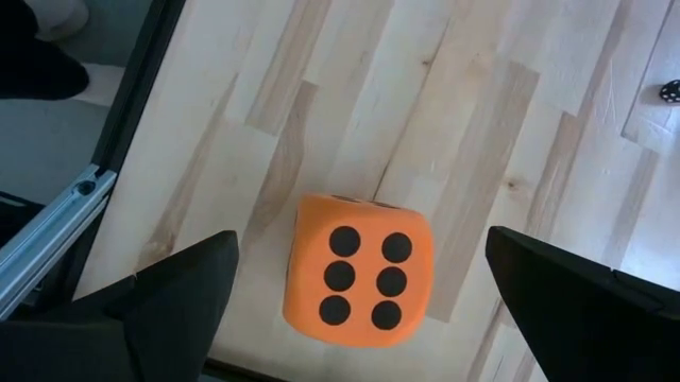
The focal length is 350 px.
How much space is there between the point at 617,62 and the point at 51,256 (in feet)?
1.464

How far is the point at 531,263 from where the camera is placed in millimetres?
86

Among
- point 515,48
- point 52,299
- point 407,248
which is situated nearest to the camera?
point 407,248

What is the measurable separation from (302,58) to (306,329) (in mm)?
189

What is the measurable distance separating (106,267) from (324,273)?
0.173m

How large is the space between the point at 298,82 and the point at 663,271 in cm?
35.6

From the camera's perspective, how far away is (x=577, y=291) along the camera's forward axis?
0.238 ft

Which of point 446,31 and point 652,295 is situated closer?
point 652,295

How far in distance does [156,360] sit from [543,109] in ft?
1.033

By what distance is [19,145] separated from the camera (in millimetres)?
244

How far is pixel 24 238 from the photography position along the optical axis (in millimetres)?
201

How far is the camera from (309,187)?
0.264 meters

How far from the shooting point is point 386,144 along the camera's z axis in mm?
270

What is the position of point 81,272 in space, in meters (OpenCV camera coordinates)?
(-0.185, 0.060, 0.247)

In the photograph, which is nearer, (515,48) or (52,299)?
(52,299)

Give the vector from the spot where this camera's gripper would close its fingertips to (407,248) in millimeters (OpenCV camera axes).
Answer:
(28, 15, 82)

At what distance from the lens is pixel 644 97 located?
294mm

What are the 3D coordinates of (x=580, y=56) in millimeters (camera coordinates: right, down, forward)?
(203, -110, 286)

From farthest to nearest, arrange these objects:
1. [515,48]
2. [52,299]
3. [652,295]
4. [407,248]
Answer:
[515,48]
[52,299]
[407,248]
[652,295]

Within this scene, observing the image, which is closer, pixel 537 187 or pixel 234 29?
pixel 234 29

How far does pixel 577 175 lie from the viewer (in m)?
0.290

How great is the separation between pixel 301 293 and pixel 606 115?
29.4 centimetres

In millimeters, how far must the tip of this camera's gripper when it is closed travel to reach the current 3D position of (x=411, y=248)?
89

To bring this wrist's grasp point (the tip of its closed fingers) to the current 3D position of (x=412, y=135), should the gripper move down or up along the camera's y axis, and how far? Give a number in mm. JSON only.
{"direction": "up", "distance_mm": 60}

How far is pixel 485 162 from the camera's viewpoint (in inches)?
11.01

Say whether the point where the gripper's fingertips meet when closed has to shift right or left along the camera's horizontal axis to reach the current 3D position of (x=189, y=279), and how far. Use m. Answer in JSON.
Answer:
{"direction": "left", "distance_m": 0.044}

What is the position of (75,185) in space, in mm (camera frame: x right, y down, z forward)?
(-178, -2, 233)
